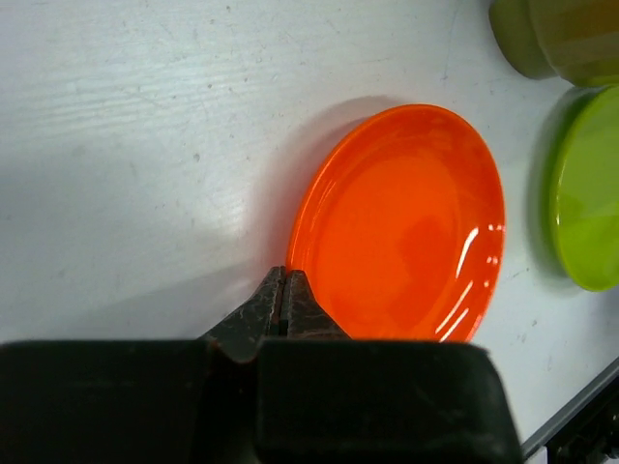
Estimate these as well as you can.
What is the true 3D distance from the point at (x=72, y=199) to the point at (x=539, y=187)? 27.9 centimetres.
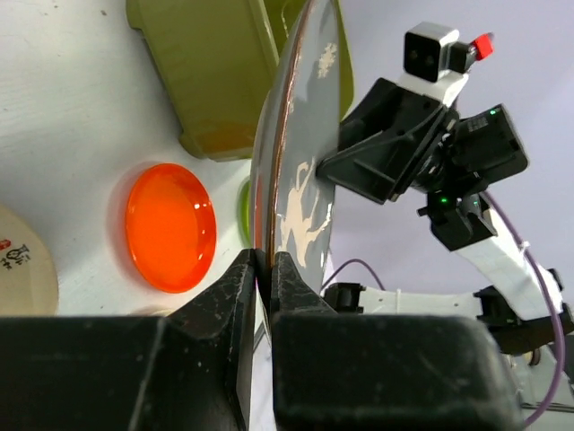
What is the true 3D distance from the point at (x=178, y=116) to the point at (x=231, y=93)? 9.0 centimetres.
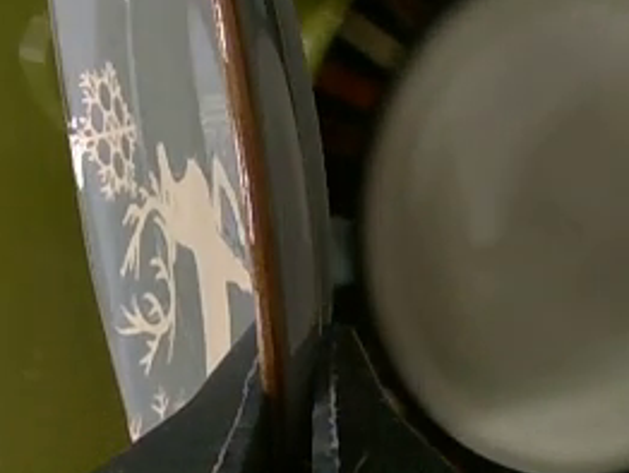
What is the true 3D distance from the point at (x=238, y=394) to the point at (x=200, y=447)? 1.7 centimetres.
